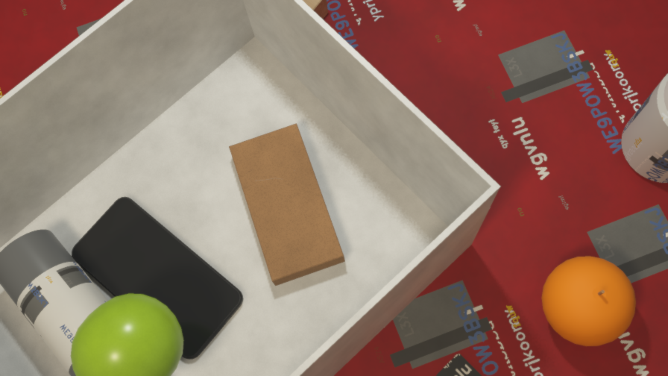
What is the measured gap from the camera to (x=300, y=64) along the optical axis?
26.73 inches

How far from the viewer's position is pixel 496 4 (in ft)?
2.43

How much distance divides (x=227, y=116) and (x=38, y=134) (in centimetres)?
17.9

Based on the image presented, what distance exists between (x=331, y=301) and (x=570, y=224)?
226 mm

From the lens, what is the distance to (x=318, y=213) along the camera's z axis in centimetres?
65.8

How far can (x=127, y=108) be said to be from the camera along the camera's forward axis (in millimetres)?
675

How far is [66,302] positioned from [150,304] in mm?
103

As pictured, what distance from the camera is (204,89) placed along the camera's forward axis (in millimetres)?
729

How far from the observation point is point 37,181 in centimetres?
65.7

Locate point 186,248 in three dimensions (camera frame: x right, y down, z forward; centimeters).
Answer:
(-13.3, 5.4, 67.3)

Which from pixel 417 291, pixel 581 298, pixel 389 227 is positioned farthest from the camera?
pixel 389 227

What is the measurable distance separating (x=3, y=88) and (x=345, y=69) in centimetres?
37.8

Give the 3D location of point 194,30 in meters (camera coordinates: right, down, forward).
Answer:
(-0.123, -0.139, 0.661)

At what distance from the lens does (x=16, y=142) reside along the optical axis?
59.6 cm

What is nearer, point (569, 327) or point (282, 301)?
point (569, 327)

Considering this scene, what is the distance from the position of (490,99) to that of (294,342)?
293mm

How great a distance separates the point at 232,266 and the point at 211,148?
0.387 feet

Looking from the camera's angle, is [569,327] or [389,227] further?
[389,227]

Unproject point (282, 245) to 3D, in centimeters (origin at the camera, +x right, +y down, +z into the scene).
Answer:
(-4.5, 5.1, 65.1)

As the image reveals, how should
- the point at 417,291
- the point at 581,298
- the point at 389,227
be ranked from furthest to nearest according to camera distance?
1. the point at 389,227
2. the point at 417,291
3. the point at 581,298

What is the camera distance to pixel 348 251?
2.202 ft

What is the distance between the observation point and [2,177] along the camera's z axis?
0.62 metres

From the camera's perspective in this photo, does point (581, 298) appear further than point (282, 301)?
No
